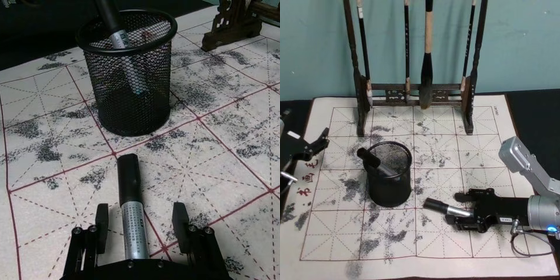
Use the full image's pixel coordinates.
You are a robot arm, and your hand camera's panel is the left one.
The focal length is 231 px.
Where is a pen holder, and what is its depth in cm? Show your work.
Pixel: (138, 99)
Opposite edges: (87, 65), (170, 72)
Apparent size = sqrt((170 - 87)**2 + (72 - 65)**2) = 83 px
True size ~ 7.8 cm
Distance = focal length * true size / apparent size = 231 * 7.8 / 83 = 21.7 cm
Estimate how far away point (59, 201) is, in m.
0.20
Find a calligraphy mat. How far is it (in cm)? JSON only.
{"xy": [248, 128], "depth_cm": 23.4}
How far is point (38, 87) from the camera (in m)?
0.32
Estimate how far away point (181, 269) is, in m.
0.11
